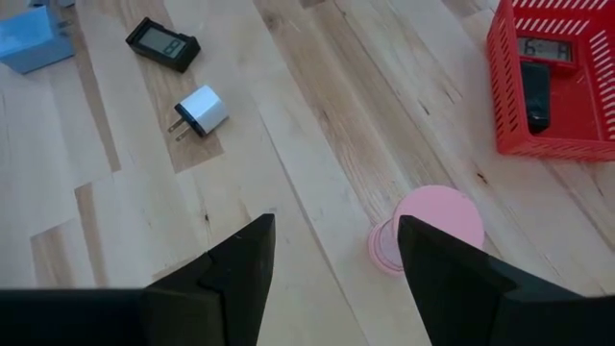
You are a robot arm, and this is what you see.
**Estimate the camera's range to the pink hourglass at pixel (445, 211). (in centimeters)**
15.4 cm, roughly.

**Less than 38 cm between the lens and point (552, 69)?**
yes

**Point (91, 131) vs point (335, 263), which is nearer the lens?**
Point (335, 263) is closest.

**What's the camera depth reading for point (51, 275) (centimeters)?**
The depth is 25.1 cm.

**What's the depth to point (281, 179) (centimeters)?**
Roughly 26.8 cm.

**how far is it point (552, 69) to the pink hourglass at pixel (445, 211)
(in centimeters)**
My estimate is 22.6 cm.

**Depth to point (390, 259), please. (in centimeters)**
22.5 cm or so.

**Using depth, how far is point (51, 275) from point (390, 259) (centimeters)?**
Approximately 27.0 cm.

